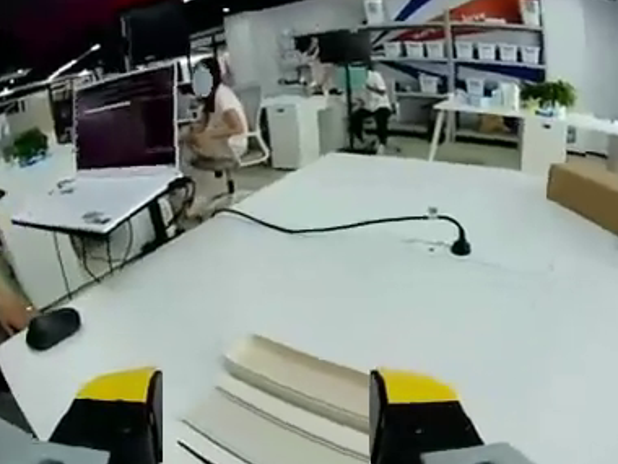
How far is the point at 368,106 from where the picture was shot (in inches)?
169.70

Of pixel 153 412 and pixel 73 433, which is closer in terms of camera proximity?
pixel 73 433

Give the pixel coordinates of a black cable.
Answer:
[347,225]

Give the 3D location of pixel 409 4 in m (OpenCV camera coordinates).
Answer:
(1.928, -3.952, 4.948)

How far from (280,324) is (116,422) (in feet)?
1.235

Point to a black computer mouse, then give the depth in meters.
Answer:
(54, 328), 0.391 meters

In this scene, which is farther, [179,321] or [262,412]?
[179,321]

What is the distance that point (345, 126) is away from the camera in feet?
14.981

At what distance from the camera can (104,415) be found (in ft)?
0.231

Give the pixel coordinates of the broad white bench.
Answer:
[566,328]

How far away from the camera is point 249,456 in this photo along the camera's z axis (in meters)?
0.265

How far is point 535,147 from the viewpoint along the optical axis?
93.01 inches

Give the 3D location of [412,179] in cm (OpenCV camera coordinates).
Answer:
(29.0, -14.2, 92.4)

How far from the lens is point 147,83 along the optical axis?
65.5 cm

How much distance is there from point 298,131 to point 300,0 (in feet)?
13.936

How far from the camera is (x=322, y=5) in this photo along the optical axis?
5795mm

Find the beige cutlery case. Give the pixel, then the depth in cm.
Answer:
(293, 381), 33.7 cm

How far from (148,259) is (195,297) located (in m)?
0.181

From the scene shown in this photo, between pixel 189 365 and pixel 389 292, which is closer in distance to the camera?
pixel 189 365

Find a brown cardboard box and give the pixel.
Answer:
(596, 197)

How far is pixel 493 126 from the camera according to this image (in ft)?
14.603

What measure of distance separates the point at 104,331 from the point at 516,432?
21.06 inches
